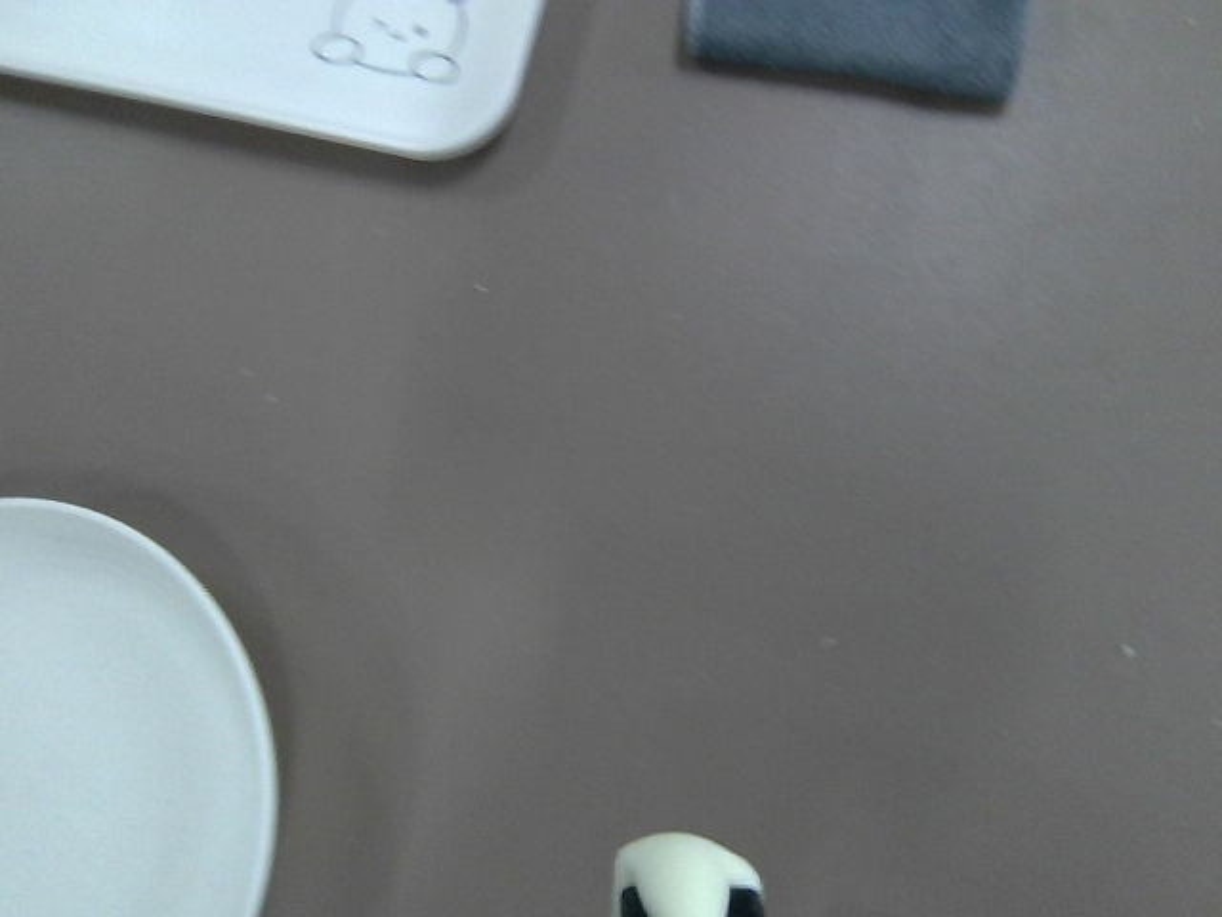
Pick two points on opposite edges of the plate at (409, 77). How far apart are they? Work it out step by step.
Real size ≈ 20.2 cm
Edges: (41, 79), (522, 79)
Apparent size = 522 − 41 = 481 px
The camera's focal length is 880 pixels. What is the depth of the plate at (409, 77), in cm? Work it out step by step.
Depth = focal length × real size ÷ apparent size = 880 × 20.2 ÷ 481 = 37.0 cm
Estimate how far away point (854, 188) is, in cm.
32.4
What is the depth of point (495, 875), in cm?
29.3
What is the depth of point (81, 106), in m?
0.365
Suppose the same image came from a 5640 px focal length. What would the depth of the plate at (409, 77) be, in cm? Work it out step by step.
Depth = focal length × real size ÷ apparent size = 5640 × 20.2 ÷ 481 = 236.9 cm
